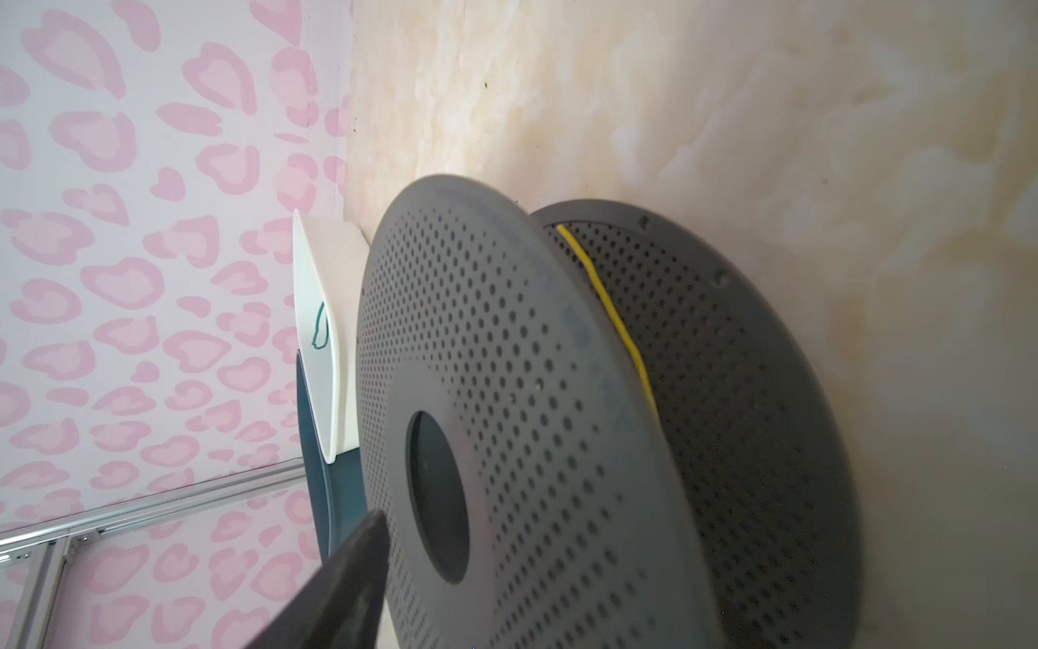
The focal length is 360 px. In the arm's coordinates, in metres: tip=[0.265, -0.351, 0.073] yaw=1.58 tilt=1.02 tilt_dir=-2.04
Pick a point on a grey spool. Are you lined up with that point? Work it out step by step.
Grey spool: pixel (765, 508)
Spot straight below the gripper: (502, 535)
Gap right in the image ≈ 0.040 m
Gap up in the image ≈ 0.008 m
Image right, in the arm's axes = (cos(yaw), sin(yaw)) = (cos(1.58), sin(1.58)) = (-0.009, 1.000)
Image up, in the arm's axes = (-sin(yaw), cos(yaw)) = (-1.000, -0.009)
Move = gap right * image right + gap up * image up = 0.040 * (-0.009, 1.000) + 0.008 * (-1.000, -0.009) = (-0.008, 0.040) m
Target = tip + move = (0.265, -0.351) + (-0.008, 0.040) = (0.257, -0.311) m
Distance to move = sqrt((-0.008)^2 + 0.040^2) = 0.041 m
Lined up (within 0.02 m)? 0.041 >= 0.02, so no
